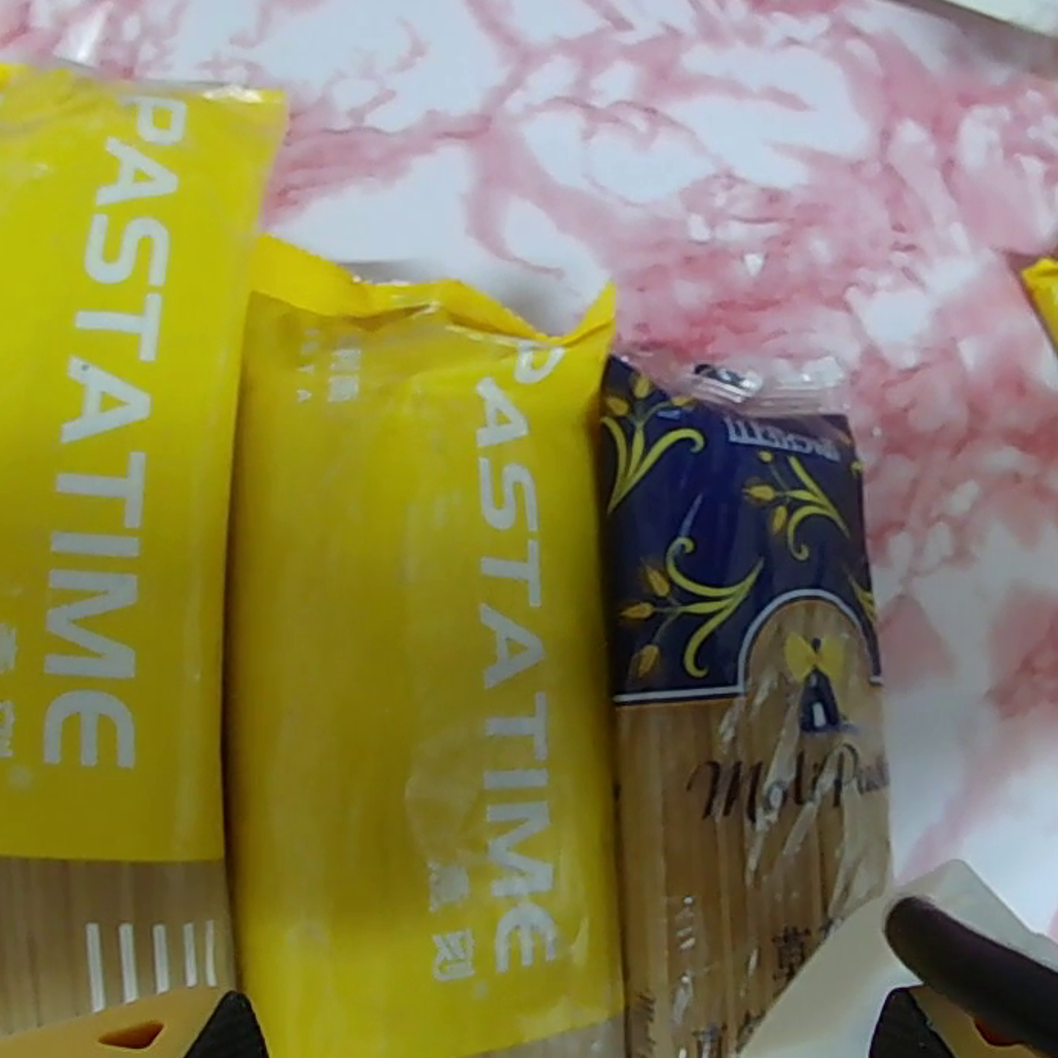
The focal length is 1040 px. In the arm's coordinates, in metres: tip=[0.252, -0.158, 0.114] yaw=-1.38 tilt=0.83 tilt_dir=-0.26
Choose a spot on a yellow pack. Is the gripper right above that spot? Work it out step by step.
Yellow pack: at (9, 645)
Going straight down, the gripper lands at: (293, 916)
Offset right in the image ≈ -0.051 m
Offset up in the image ≈ 0.042 m
Image right, in the arm's axes = (cos(yaw), sin(yaw)) = (cos(-1.38), sin(-1.38)) = (0.190, -0.982)
Image up, in the arm's axes = (-sin(yaw), cos(yaw)) = (0.982, 0.190)
Move = offset right * image right + offset up * image up = -0.051 * (0.190, -0.982) + 0.042 * (0.982, 0.190) = (0.032, 0.058) m
Target = tip + move = (0.252, -0.158) + (0.032, 0.058) = (0.284, -0.100) m
Length of the move = sqrt(0.032^2 + 0.058^2) = 0.066 m
Lined up (within 0.02 m)? 0.066 >= 0.02, so no
